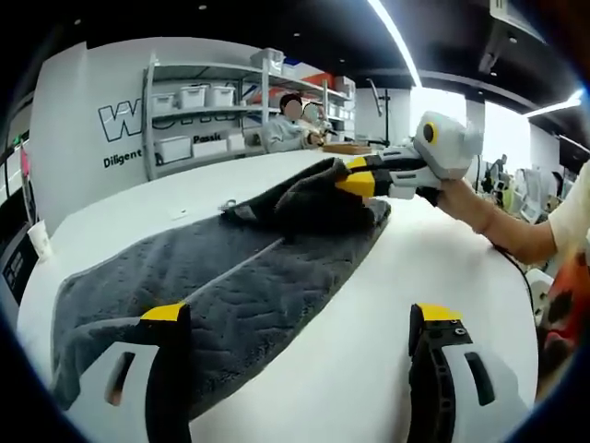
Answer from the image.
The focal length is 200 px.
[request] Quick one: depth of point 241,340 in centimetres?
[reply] 11.2
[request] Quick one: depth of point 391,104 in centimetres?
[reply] 456.5
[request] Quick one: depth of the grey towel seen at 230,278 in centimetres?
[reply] 17.4
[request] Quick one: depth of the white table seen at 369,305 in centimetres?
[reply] 15.2
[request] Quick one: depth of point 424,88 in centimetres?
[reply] 368.2
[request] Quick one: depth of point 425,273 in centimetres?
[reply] 17.9
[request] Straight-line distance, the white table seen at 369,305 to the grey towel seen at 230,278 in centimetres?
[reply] 12.9
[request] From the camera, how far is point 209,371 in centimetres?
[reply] 8.5
